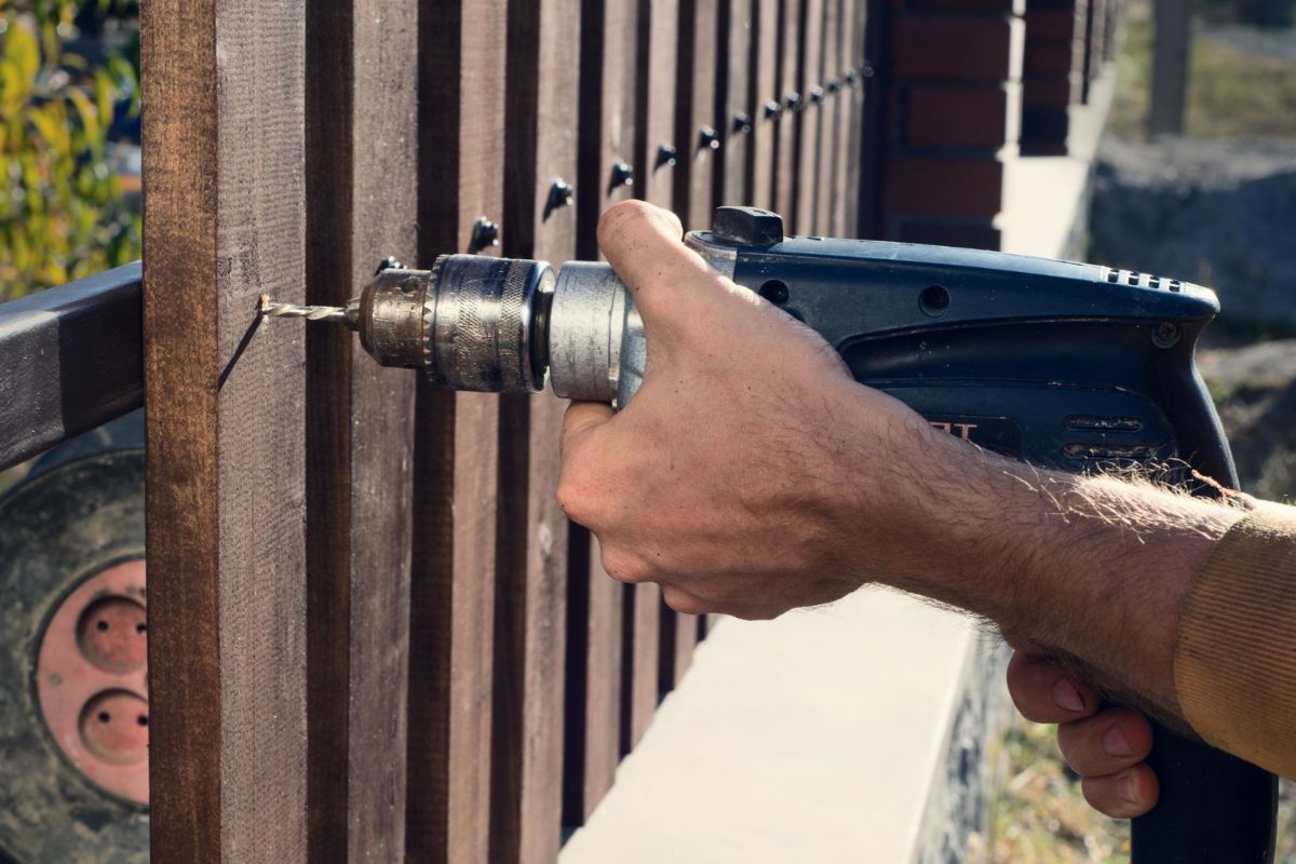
Question: What is the longest dimension of the drill chuck at pixel (507, 325)?
Answer: 9.1 cm

Question: Teleop here, how wide is the drill chuck at pixel (507, 325) so I can set the jaws?
Answer: 4.2 cm

Question: depth of the drill bit at pixel (305, 311)
Answer: 77.3 cm

